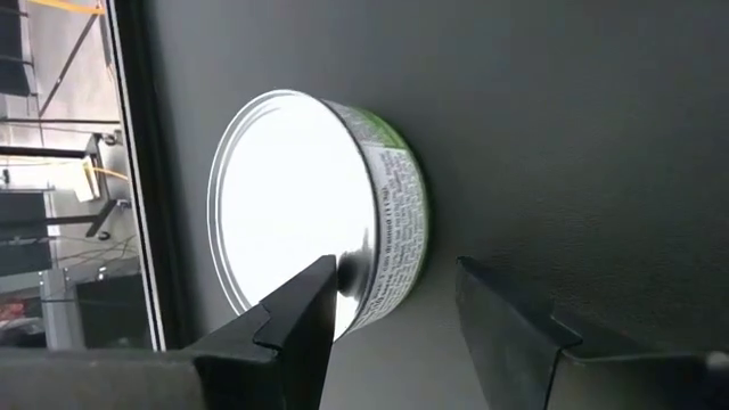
Tell me the horizontal and vertical moves to align the end effector with the silver-grey metal-lidded round tin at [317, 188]. left by 1 inch, up by 1 inch
